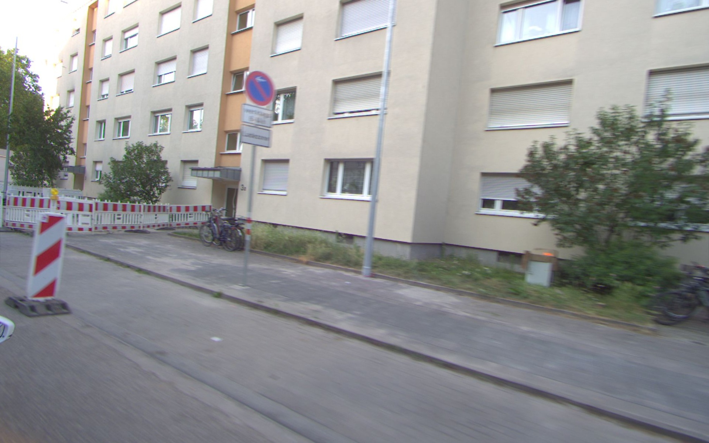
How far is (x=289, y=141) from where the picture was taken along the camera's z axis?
14392 mm

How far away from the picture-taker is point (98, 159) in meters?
25.4

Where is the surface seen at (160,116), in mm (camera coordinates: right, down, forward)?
(-11260, -6377, 20985)

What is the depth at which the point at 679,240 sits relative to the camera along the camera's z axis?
8376 millimetres

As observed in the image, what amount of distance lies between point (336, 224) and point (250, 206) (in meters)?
4.82

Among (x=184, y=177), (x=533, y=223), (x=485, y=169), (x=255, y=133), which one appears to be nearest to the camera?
(x=255, y=133)

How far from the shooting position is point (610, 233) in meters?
9.17

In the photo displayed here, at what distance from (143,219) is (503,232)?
1306cm

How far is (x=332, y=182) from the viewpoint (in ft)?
44.6

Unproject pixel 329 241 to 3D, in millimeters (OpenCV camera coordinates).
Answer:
(-866, 313, 11827)

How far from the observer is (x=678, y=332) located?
648 cm

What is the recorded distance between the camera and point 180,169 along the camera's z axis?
19141 mm

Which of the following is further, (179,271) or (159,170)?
(159,170)

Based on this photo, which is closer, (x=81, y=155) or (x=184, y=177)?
(x=184, y=177)

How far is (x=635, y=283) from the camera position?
7596mm

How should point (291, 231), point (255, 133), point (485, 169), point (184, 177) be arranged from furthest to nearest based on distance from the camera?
point (184, 177) > point (291, 231) > point (485, 169) > point (255, 133)

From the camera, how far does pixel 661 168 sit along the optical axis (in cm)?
870

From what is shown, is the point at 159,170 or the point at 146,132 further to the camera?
the point at 146,132

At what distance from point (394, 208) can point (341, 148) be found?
305cm

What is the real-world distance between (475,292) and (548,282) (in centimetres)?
224

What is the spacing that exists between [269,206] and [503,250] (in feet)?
29.6

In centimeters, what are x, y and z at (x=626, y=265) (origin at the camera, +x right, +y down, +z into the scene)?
(569, 70, 766)

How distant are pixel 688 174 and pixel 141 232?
17012 mm
